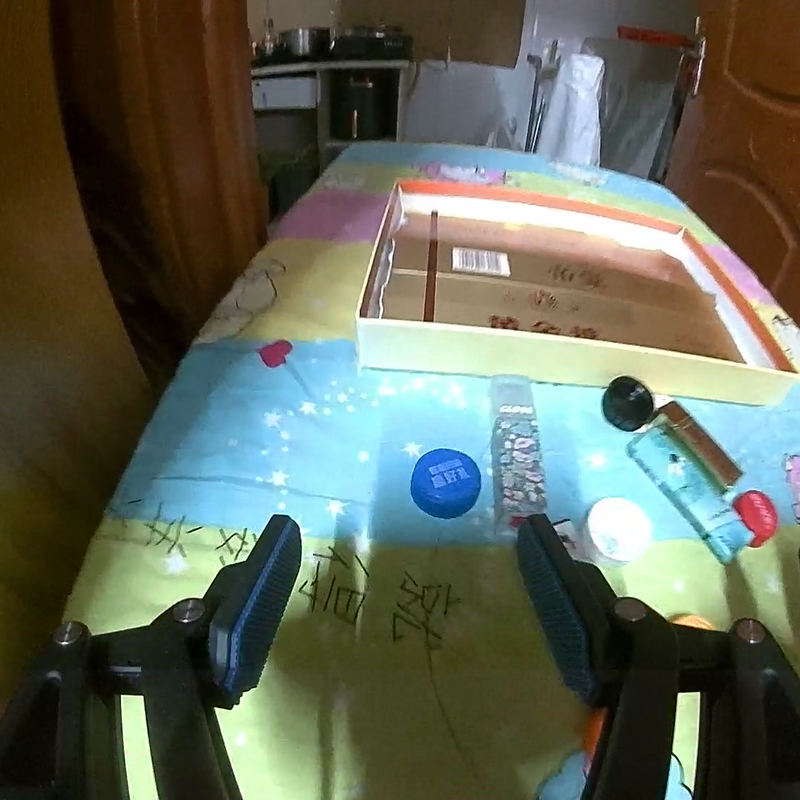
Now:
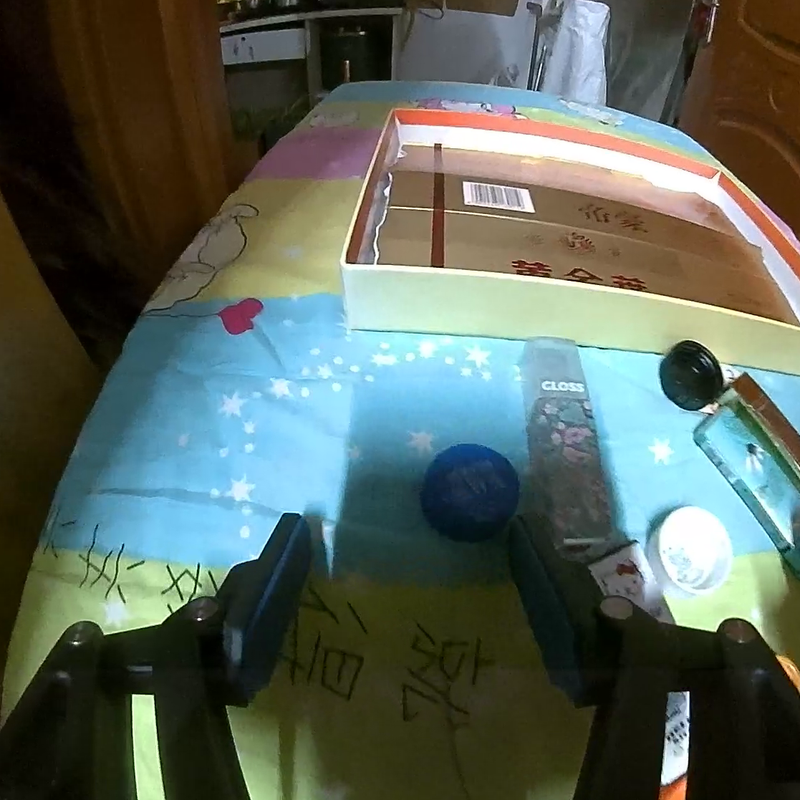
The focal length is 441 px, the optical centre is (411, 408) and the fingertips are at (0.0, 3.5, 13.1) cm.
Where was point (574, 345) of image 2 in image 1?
[528, 380]
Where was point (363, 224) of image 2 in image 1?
[372, 284]
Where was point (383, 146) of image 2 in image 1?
[388, 215]
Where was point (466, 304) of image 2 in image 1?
[449, 351]
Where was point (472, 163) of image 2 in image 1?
[462, 230]
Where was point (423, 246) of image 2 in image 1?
[418, 303]
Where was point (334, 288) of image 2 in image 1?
[349, 335]
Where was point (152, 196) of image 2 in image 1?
[196, 242]
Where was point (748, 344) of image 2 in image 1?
[685, 378]
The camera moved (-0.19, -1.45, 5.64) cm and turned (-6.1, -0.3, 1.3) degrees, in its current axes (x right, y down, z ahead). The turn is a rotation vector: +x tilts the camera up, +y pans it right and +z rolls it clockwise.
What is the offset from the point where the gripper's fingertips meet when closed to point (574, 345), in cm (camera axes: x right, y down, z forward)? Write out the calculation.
Same point in image 1: (528, 380)
Lens distortion: too large to triangulate
Depth by eye ≈ 15.7 cm
Right of the camera ≈ 6.1 cm
Down from the camera ≈ -2.4 cm
From the fingertips = (right, down, depth) - fingertips = (6.1, -2.4, 15.7) - (0.0, 3.5, 13.1) = (6.1, -5.9, 2.6) cm
Is that point where the fingertips would close? no
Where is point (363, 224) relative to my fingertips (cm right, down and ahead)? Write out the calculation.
Same point in image 1: (372, 284)
Lens distortion: too large to triangulate
Depth by eye ≈ 19.2 cm
Right of the camera ≈ -2.2 cm
Down from the camera ≈ -8.6 cm
From the fingertips = (right, down, depth) - fingertips = (-2.2, -8.6, 19.2) - (0.0, 3.5, 13.1) = (-2.2, -12.1, 6.1) cm
Is that point where the fingertips would close? no
